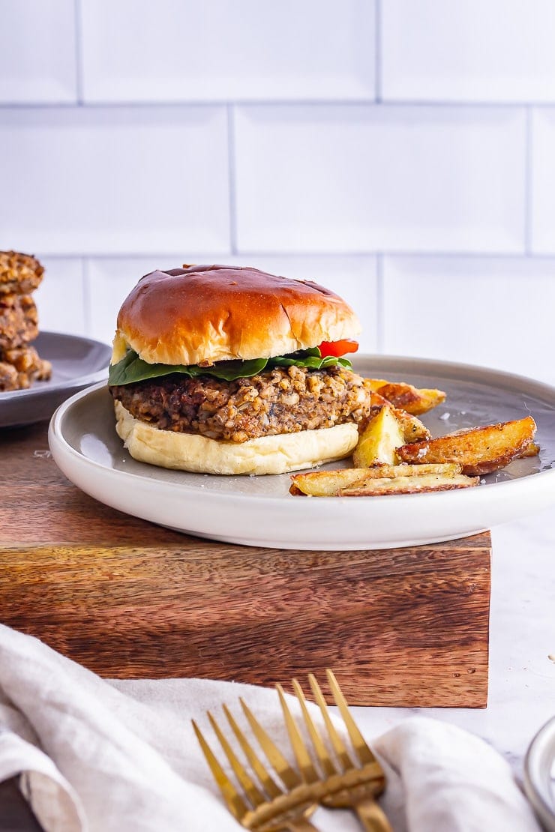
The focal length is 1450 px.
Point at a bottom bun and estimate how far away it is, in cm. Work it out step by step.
Pixel: (235, 451)
Opposite edges: (124, 444), (351, 451)
Size in the image = √((351 - 124)² + (451 - 444)²) = 227 px
Actual size ≈ 9.7 cm
Depth = focal length × actual size / size in the image = 1450 × 9.7 / 227 = 62.0 cm
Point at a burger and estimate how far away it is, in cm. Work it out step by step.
Pixel: (235, 372)
Opposite edges: (113, 355), (367, 390)
Size in the image = √((367 - 113)² + (390 - 355)²) = 256 px
Actual size ≈ 11.1 cm
Depth = focal length × actual size / size in the image = 1450 × 11.1 / 256 = 62.9 cm
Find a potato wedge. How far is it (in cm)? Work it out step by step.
Pixel: (360, 476)
Opposite edges: (290, 486), (458, 466)
Size in the image = √((458 - 290)² + (486 - 466)²) = 169 px
Actual size ≈ 6.7 cm
Depth = focal length × actual size / size in the image = 1450 × 6.7 / 169 = 57.5 cm
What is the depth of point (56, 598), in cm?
55.8
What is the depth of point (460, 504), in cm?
54.0
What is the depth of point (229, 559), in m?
0.555
